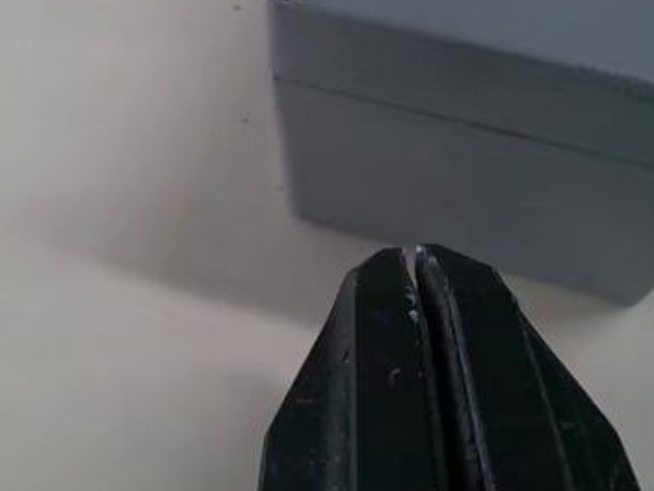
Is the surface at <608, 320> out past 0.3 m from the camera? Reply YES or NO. NO
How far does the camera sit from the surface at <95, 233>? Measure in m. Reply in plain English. Estimated at 0.146 m.
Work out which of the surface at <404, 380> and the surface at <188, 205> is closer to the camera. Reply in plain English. That would be the surface at <404, 380>.
